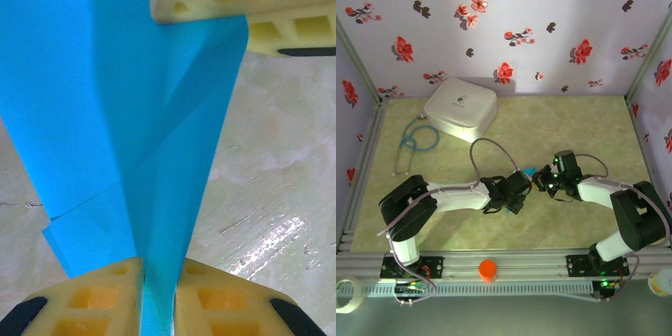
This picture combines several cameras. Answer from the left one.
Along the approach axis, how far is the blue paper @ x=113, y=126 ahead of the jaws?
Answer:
1.5 inches.
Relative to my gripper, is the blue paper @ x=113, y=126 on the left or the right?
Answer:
Left.
